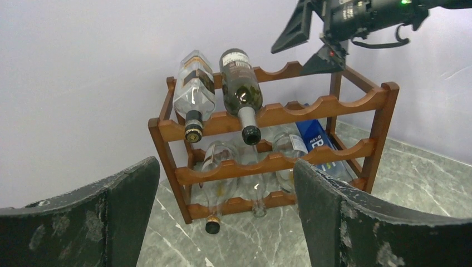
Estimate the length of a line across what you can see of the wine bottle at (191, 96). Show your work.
Actual span ≈ 7.7 cm
Endpoints: (174, 97), (214, 95)
Apparent span = √((214 - 174)² + (97 - 95)²) = 40 px
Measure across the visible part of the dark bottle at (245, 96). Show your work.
Actual span ≈ 6.8 cm
Endpoints: (224, 99), (261, 94)
Apparent span = √((261 - 224)² + (99 - 94)²) = 37 px
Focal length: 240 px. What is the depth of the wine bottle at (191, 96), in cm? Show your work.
Distance from the camera = focal length × actual span / apparent span = 240 × 7.7 / 40 = 46.2 cm
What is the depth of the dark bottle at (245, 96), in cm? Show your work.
Distance from the camera = focal length × actual span / apparent span = 240 × 6.8 / 37 = 44.1 cm
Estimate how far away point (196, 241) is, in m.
0.51
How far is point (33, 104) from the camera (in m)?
0.44
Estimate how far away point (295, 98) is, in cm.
97.6
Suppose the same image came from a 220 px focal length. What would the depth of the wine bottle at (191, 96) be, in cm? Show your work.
Distance from the camera = focal length × actual span / apparent span = 220 × 7.7 / 40 = 42.4 cm
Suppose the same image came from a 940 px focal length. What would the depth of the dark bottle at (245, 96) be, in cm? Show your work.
Distance from the camera = focal length × actual span / apparent span = 940 × 6.8 / 37 = 172.8 cm
